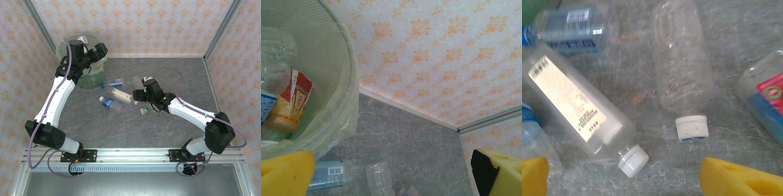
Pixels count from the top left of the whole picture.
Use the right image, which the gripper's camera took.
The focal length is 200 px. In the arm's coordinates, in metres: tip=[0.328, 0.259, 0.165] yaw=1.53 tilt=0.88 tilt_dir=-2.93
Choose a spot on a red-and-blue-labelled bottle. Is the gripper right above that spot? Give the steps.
Red-and-blue-labelled bottle: at (767, 98)
Going straight down, the gripper lands at: (662, 170)
Error right in the picture ≈ 0.103 m
Error up in the picture ≈ 0.057 m
Picture right, in the arm's axes = (cos(yaw), sin(yaw)) = (cos(1.53), sin(1.53)) = (0.041, 0.999)
Picture up, in the arm's axes = (-sin(yaw), cos(yaw)) = (-0.999, 0.041)
Move = error right · picture right + error up · picture up = 0.103 · (0.041, 0.999) + 0.057 · (-0.999, 0.041) = (-0.053, 0.105) m
Target = tip + move = (0.328, 0.259) + (-0.053, 0.105) = (0.275, 0.364) m
Distance to move = √((-0.053)² + 0.105²) = 0.118 m
Lined up (within 0.02 m)? 0.118 ≥ 0.02, so no
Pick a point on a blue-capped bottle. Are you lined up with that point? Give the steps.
Blue-capped bottle: at (563, 30)
Going straight down, the gripper lands at: (662, 170)
Error right in the picture ≈ -0.113 m
Error up in the picture ≈ 0.177 m
Picture right, in the arm's axes = (cos(yaw), sin(yaw)) = (cos(1.53), sin(1.53)) = (0.041, 0.999)
Picture up, in the arm's axes = (-sin(yaw), cos(yaw)) = (-0.999, 0.041)
Move = error right · picture right + error up · picture up = -0.113 · (0.041, 0.999) + 0.177 · (-0.999, 0.041) = (-0.181, -0.106) m
Target = tip + move = (0.328, 0.259) + (-0.181, -0.106) = (0.147, 0.153) m
Distance to move = √((-0.181)² + (-0.106)²) = 0.210 m
Lined up (within 0.02 m)? 0.210 ≥ 0.02, so no
